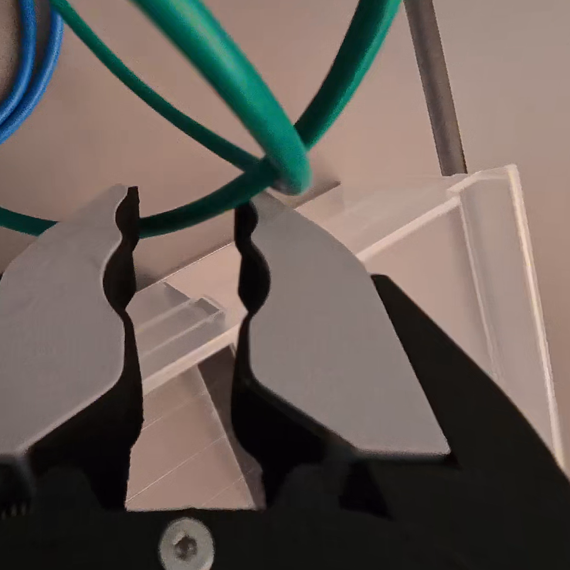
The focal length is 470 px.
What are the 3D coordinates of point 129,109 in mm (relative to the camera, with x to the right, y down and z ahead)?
(-79, -89, 217)

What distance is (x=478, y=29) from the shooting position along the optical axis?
0.336 metres

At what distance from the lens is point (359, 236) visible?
0.669 ft

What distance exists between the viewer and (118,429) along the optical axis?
0.073m

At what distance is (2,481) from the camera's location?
0.059 metres

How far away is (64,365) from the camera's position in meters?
0.073

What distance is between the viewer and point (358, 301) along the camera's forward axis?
3.70 inches

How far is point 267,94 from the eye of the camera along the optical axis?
61mm

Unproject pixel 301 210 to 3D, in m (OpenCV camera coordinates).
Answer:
(0.007, -0.046, 0.280)

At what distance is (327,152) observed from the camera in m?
0.292

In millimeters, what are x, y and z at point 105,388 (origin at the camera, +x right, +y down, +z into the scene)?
(-28, 15, 71)

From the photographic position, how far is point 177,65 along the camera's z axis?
8.85 inches
